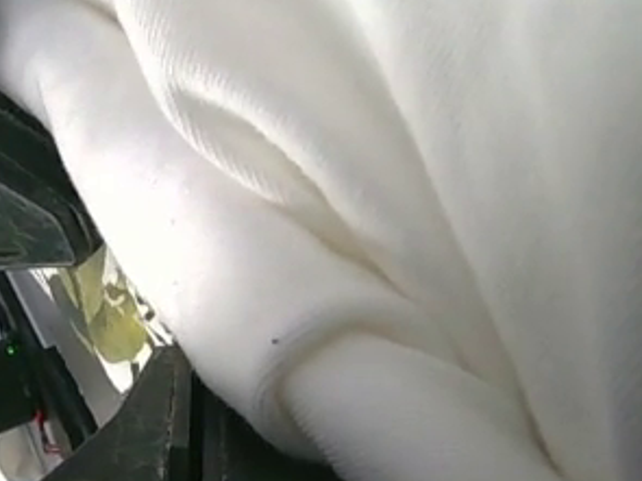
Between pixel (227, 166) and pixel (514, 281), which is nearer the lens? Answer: pixel (514, 281)
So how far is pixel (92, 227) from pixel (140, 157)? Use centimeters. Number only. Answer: 3.7
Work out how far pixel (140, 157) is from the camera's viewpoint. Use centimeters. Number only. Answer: 12.7
